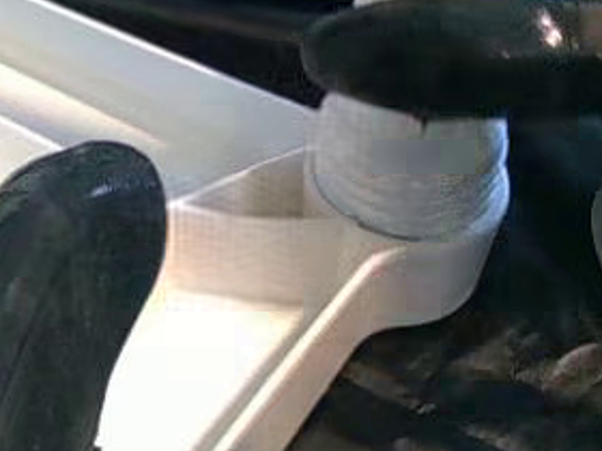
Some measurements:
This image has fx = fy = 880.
farther from camera: the spot at pixel (102, 46) than the spot at pixel (211, 400)? Reply YES or NO.
YES
Say whether the spot at pixel (3, 387) sits closer to the lens than the spot at pixel (347, 205) does. Reply YES or NO.
YES
Roughly how far is the spot at pixel (347, 205) from the spot at pixel (102, 46) in the actual scene? Tell me briefly.
0.094 meters or so.
